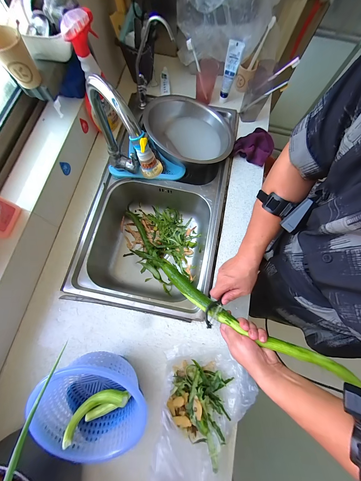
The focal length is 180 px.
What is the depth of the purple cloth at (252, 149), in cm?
63.9
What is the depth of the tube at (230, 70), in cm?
62.2
